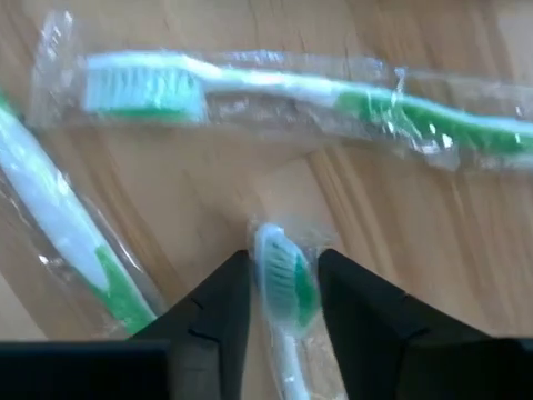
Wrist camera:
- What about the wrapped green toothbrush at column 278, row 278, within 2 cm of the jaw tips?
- yes
